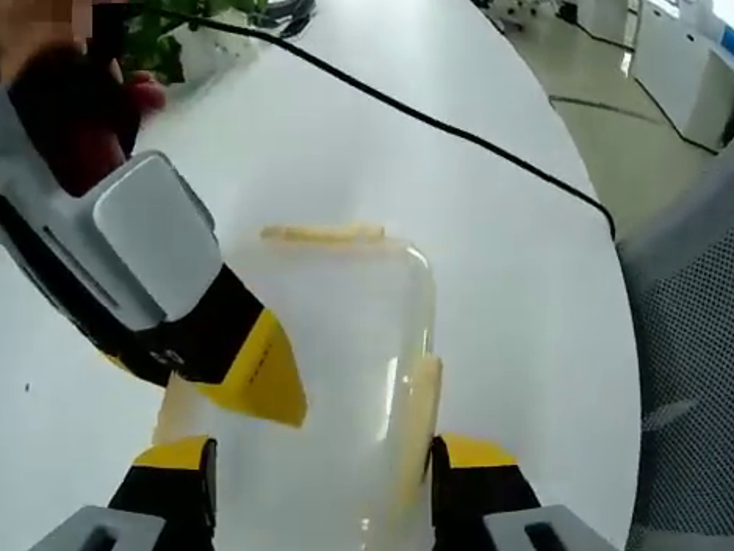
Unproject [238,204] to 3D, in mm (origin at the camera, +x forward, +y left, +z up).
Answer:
(286, 118, 67)

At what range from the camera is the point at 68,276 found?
0.080 metres

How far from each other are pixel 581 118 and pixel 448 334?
6.312 feet

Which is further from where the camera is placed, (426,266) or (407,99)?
(407,99)

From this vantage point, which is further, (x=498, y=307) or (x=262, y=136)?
(x=262, y=136)

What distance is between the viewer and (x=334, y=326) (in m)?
0.214

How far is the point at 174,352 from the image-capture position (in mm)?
68

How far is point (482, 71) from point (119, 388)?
527 millimetres

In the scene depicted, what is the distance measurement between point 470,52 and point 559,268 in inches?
14.13

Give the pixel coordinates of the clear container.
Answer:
(326, 423)

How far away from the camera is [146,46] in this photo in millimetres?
337

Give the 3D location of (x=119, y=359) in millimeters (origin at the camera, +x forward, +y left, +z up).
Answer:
(103, 98, -33)

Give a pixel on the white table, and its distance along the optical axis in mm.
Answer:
(381,172), 276 mm

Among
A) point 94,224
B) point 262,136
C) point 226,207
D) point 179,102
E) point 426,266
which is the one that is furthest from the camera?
point 179,102

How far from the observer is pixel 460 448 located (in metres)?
0.089

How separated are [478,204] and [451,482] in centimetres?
21.4

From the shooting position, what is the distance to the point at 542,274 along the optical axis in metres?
0.209

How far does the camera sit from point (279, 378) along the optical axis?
0.092 m

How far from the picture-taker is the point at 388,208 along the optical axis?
0.837 feet
